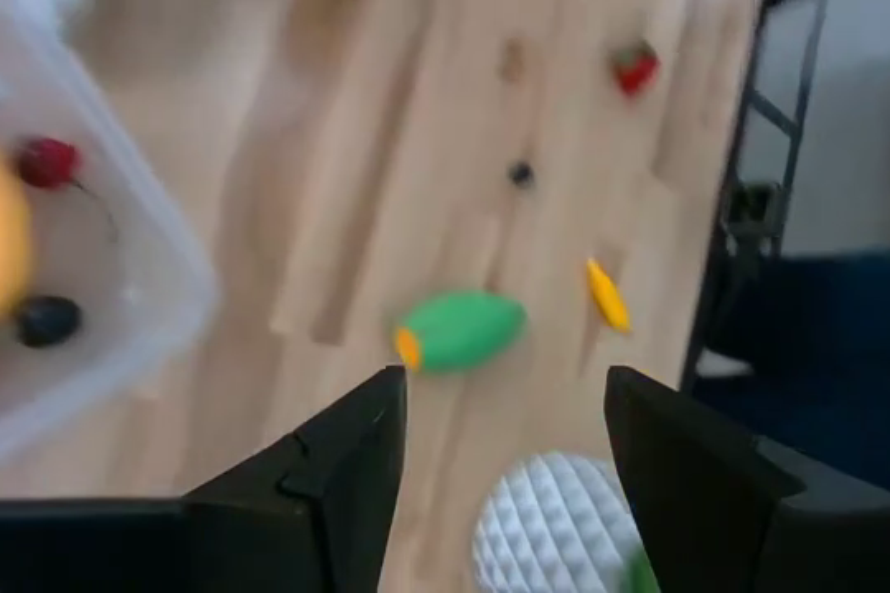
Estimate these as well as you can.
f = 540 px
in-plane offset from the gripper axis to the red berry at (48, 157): 20 centimetres to the left, then 4 centimetres up
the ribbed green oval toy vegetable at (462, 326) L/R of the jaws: left
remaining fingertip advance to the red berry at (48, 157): 14 centimetres
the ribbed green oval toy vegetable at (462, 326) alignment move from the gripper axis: 1 centimetre to the left, then 8 centimetres down
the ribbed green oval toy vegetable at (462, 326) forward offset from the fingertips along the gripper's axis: 22 centimetres
